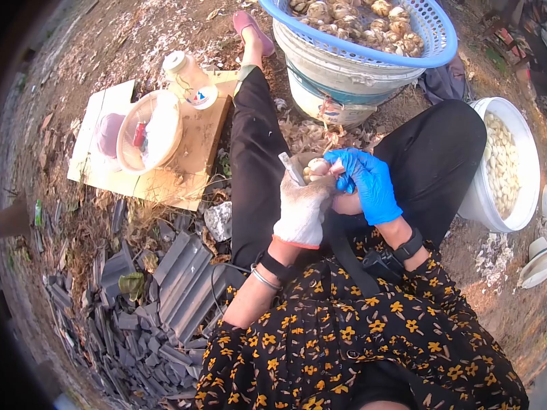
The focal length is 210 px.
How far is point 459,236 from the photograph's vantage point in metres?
0.571

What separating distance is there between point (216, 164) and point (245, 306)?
468 millimetres

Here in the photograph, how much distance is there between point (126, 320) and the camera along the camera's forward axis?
558 mm

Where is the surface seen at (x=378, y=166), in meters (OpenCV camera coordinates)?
(0.144, -0.054, 0.262)

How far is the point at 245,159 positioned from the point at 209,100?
333 millimetres

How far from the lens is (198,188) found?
0.608 metres

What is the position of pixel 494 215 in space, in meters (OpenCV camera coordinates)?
(0.410, 0.019, 0.227)

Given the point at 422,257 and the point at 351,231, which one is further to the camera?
the point at 351,231

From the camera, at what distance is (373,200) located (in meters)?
0.257

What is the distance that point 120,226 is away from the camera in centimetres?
68.6

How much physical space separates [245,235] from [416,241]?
0.324m

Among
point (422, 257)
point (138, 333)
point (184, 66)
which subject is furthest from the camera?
point (138, 333)

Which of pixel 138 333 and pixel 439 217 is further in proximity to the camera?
pixel 138 333

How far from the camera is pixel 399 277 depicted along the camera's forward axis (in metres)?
0.276

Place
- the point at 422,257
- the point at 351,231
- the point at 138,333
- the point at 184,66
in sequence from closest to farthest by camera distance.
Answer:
the point at 422,257
the point at 351,231
the point at 184,66
the point at 138,333

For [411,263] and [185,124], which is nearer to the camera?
[411,263]

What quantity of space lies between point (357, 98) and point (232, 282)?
0.452m

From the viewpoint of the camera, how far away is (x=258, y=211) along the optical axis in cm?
43.3

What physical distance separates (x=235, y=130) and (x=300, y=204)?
28.0 cm

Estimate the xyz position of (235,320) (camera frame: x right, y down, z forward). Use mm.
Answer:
(-69, 188, 306)

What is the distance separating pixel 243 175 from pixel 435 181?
37.6cm

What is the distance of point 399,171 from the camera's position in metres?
0.322

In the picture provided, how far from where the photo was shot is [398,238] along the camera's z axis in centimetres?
25.9
